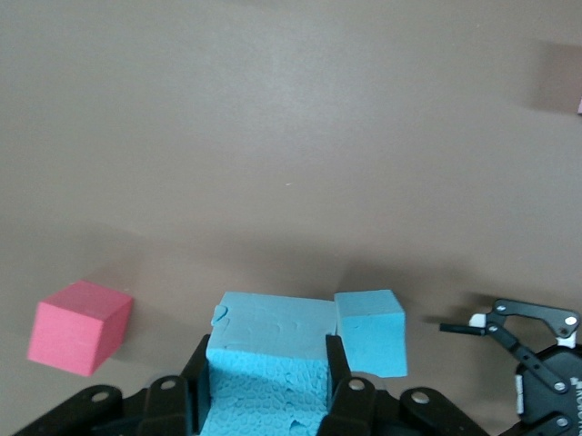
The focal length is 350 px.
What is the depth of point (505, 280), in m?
0.360
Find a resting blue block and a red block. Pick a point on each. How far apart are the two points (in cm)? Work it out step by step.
Resting blue block: at (370, 315), depth ≈ 31.6 cm
Red block: at (79, 322), depth ≈ 31.4 cm
Gap across the image ≈ 26.2 cm
Depth gap = 31.6 - 31.4 = 0.2 cm
Straight-line distance = √(gap across the image² + depth gap²) = √(26.2² + 0.2²) = 26.2 cm
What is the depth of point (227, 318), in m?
0.164
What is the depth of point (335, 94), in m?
0.333
